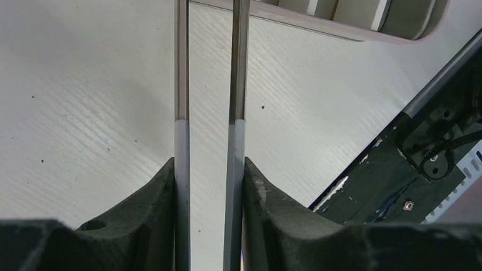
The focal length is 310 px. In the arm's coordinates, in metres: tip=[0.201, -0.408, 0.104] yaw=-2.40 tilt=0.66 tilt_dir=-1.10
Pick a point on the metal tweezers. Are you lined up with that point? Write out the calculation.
Metal tweezers: at (235, 169)
Going straight down, the gripper lands at: (186, 118)
Gap right in the picture ≈ 0.002 m
Gap up in the picture ≈ 0.011 m, after correcting for the viewing angle (in raw pixels, the point is below the landing spot)
Picture right, in the arm's axes = (cos(yaw), sin(yaw)) = (cos(-2.40), sin(-2.40)) = (-0.737, -0.675)
Picture up, in the arm's axes = (-sin(yaw), cos(yaw)) = (0.675, -0.737)
Move = gap right × picture right + gap up × picture up = 0.002 × (-0.737, -0.675) + 0.011 × (0.675, -0.737) = (0.006, -0.009) m
Target = tip + move = (0.201, -0.408) + (0.006, -0.009) = (0.207, -0.417) m
Distance to move = √(0.006² + (-0.009)²) = 0.011 m
Lined up (within 0.02 m)? 0.011 < 0.02, so yes
